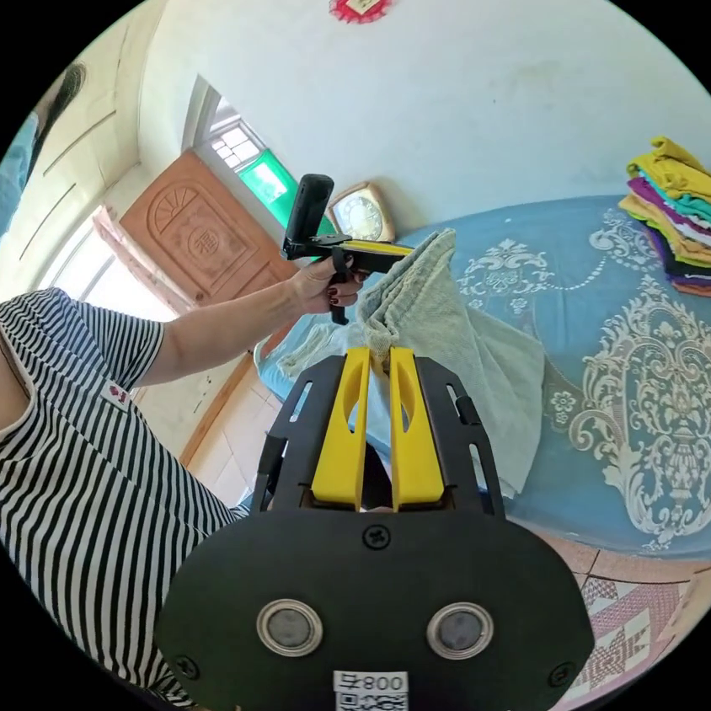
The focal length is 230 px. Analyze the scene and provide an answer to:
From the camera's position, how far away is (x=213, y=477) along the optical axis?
2.303 metres

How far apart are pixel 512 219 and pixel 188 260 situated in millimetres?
2753

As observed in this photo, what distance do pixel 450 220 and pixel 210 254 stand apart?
230.5cm

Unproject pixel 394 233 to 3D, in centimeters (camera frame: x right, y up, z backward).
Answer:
(23.1, 75.6, -133.7)

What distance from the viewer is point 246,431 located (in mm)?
2417

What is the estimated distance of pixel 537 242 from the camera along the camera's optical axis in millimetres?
596

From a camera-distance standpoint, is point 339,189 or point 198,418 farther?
point 198,418

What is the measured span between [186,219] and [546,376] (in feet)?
9.797

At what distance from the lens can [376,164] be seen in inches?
39.80

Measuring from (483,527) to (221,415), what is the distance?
3.817 m

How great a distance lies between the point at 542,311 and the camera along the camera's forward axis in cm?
46.3

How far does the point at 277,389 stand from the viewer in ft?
3.438

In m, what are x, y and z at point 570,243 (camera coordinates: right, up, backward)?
(0.673, 0.361, -0.495)

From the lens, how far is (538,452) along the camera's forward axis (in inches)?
12.01

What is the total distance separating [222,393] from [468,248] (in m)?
3.624

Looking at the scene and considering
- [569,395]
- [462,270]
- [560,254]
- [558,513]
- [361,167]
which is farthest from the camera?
[361,167]

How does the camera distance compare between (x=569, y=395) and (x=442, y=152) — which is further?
(x=442, y=152)

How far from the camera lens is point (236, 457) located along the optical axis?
7.303 ft

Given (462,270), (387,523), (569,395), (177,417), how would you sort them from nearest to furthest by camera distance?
(387,523)
(569,395)
(462,270)
(177,417)

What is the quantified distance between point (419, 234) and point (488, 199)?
16.37 inches

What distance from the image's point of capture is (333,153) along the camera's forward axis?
1.066 metres

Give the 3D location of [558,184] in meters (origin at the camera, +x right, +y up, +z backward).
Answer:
(0.784, 0.686, -0.552)

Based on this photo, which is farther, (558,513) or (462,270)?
(462,270)
